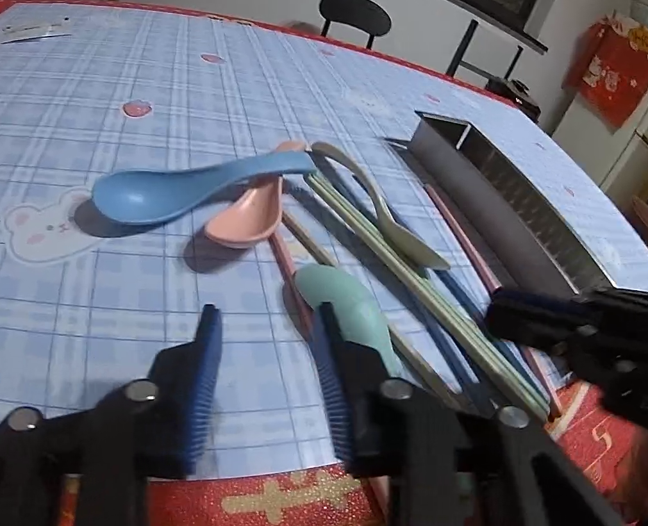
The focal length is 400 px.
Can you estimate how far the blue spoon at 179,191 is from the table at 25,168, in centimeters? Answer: Around 11 cm.
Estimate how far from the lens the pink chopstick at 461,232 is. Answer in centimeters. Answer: Somewhere near 31 cm.
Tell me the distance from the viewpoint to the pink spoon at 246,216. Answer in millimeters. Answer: I'd say 221 mm.
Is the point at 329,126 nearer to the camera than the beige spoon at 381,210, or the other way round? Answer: The beige spoon at 381,210 is the nearer one.
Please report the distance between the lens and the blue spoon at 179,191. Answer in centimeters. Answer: About 21 cm from the camera.
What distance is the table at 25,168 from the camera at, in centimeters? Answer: I'd estimate 19 cm.
